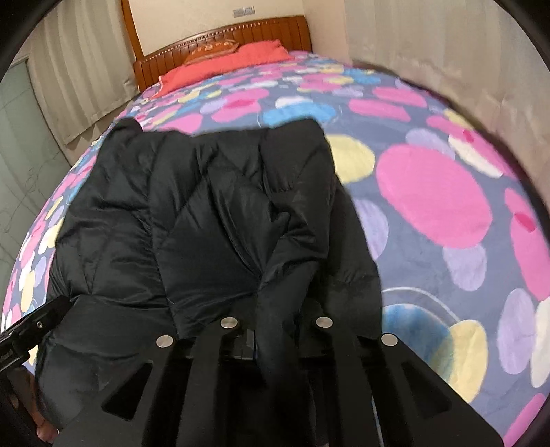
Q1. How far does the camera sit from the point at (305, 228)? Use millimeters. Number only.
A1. 122

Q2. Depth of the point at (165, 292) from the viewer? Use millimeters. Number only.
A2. 146

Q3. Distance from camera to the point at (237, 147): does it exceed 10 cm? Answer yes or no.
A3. yes

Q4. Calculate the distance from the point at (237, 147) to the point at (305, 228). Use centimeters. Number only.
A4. 10.6

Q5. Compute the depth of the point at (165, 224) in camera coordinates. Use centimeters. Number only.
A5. 16.3

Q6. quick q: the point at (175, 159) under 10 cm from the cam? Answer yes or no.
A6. no

